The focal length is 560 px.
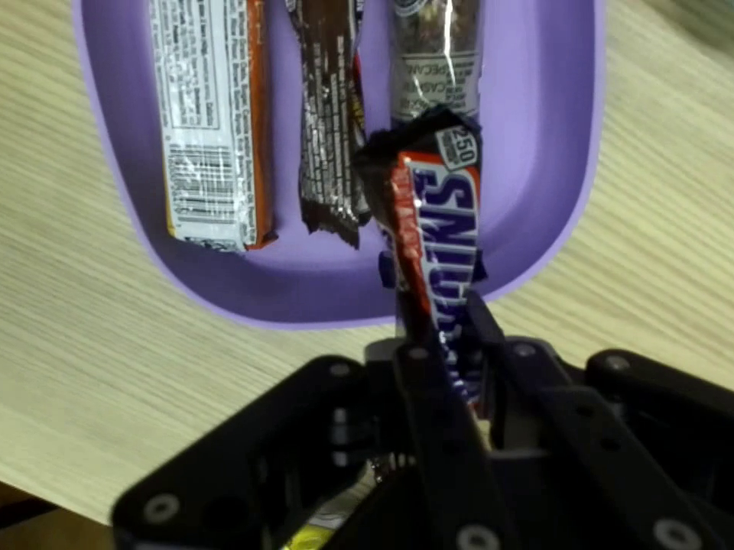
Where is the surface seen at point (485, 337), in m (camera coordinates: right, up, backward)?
(0.029, -0.015, -0.138)

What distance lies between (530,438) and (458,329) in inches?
1.83

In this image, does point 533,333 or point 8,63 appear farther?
point 533,333

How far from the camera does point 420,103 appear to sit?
20.5cm

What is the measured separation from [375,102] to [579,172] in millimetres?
84

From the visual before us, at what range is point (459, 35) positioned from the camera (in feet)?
0.648

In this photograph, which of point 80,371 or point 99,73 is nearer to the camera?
point 99,73

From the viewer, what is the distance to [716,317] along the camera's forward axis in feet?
0.884

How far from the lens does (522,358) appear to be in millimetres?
124

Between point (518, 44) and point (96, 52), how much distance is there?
0.159 meters

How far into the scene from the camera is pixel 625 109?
232mm

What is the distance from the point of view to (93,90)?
7.90 inches

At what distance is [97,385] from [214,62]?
0.618ft

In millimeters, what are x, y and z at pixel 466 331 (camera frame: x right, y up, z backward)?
(26, -15, -149)

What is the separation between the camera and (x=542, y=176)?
235mm

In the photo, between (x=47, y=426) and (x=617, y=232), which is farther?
(x=47, y=426)

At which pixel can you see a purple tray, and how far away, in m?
(532,153), 0.236 m

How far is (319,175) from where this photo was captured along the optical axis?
0.208 meters
